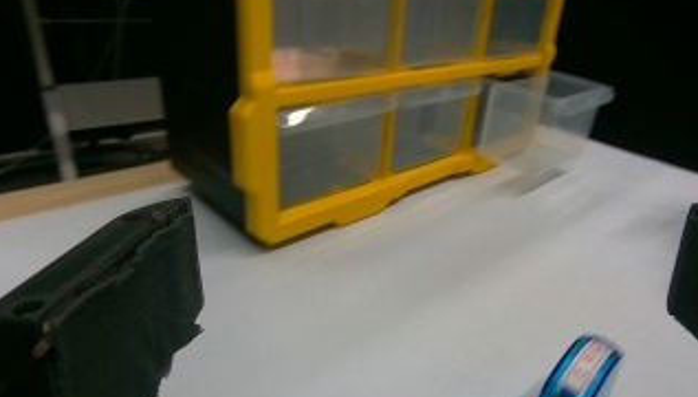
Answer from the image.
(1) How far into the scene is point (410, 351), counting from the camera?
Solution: about 11.0 inches
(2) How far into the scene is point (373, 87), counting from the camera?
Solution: about 14.8 inches
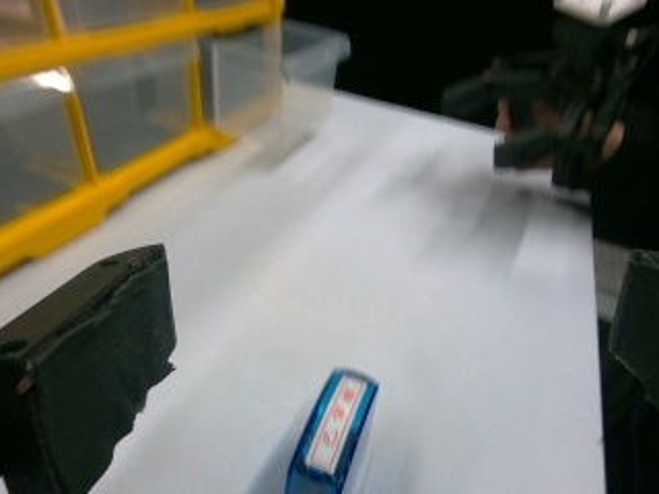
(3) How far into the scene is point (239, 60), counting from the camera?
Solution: about 14.5 inches
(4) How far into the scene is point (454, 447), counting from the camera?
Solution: about 8.5 inches
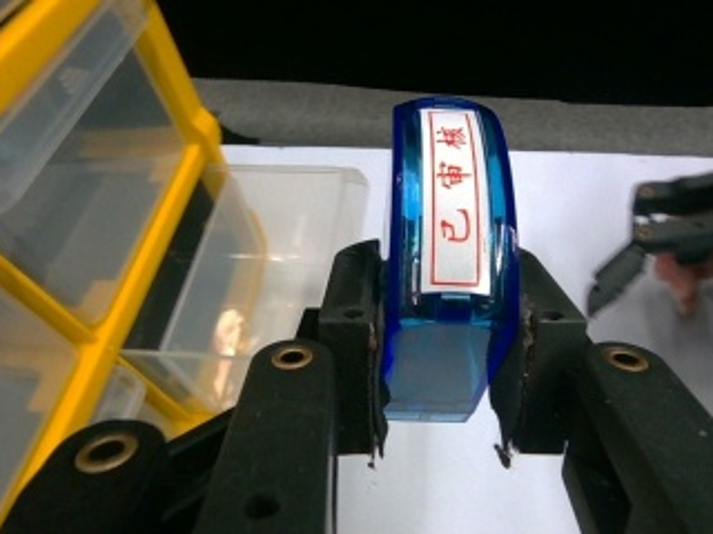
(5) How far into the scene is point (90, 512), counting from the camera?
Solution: about 2.0 inches
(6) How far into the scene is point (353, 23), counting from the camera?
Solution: about 46.6 inches
